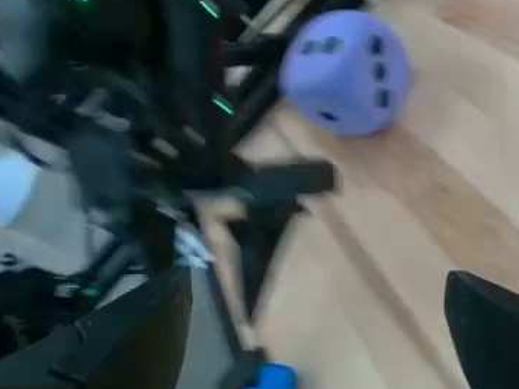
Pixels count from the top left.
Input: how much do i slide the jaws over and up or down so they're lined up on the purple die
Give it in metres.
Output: right 0.047, up 0.022
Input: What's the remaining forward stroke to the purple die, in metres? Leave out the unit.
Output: 0.290
